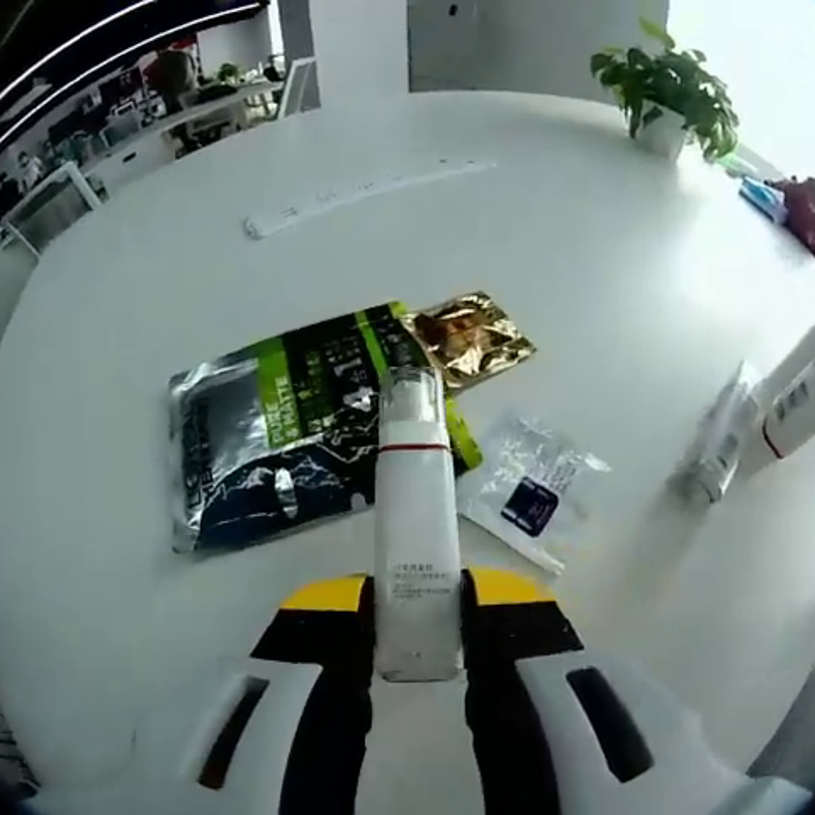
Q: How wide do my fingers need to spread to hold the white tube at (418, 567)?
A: 25 millimetres.
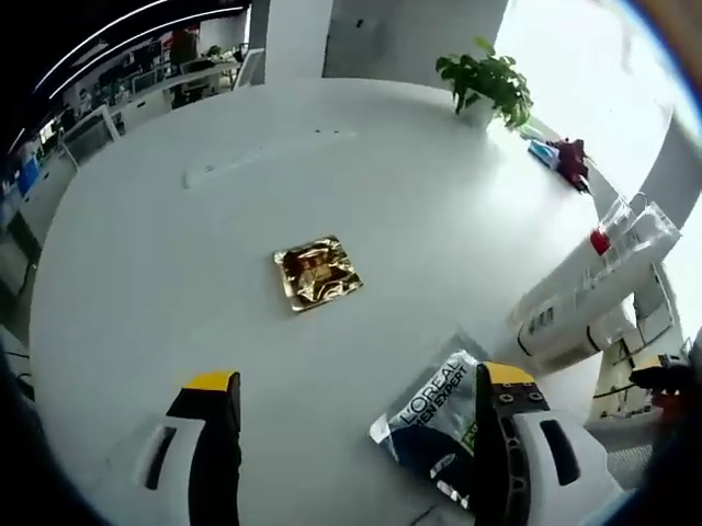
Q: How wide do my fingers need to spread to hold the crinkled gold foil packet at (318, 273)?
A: 62 millimetres.
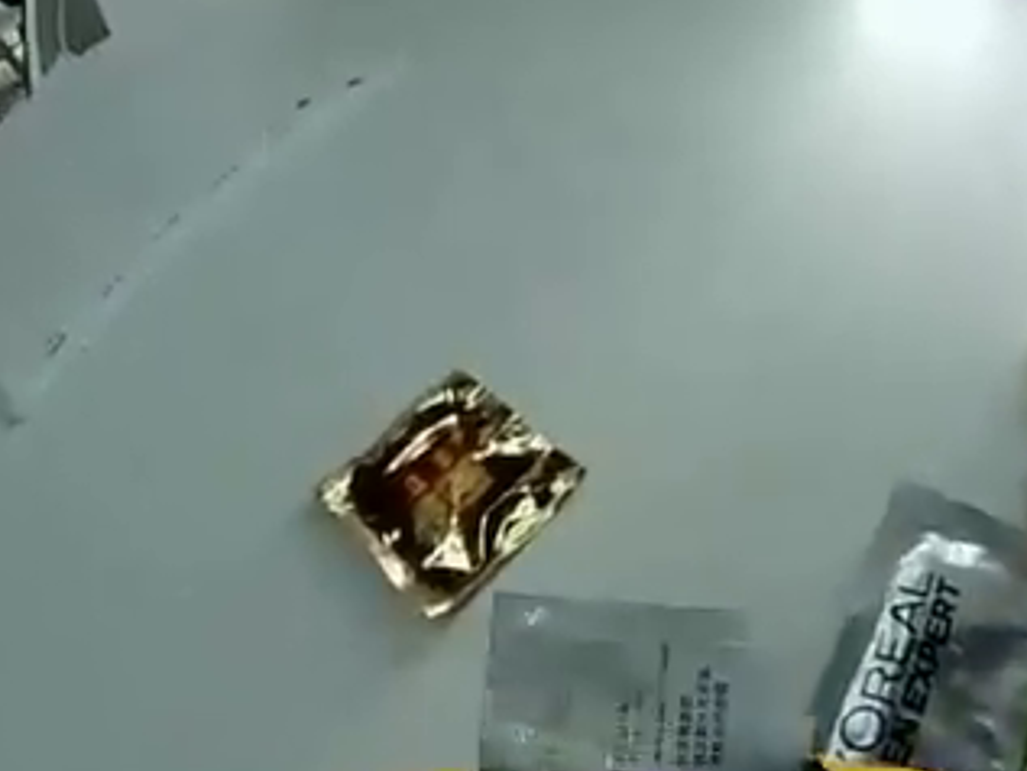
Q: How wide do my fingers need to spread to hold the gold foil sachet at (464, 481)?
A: 64 millimetres.
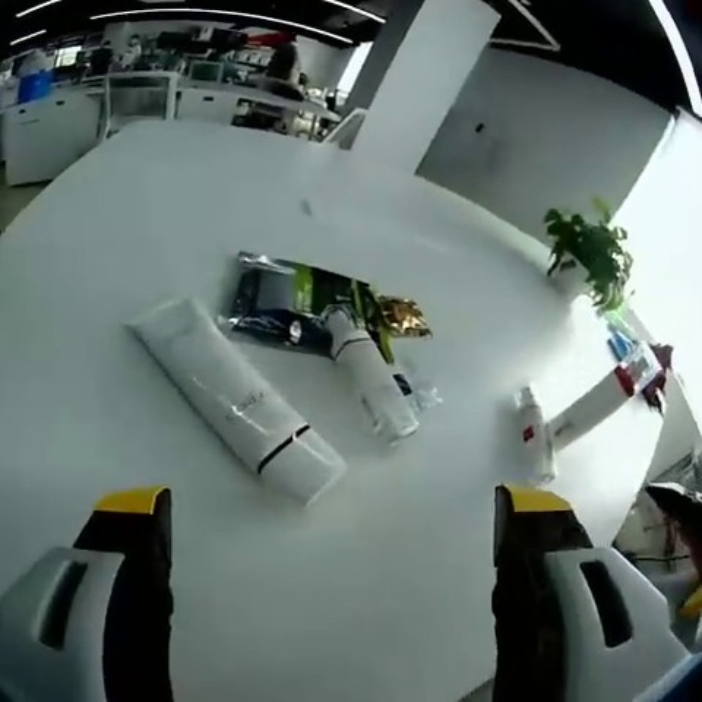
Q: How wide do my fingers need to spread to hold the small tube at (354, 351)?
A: 30 millimetres.
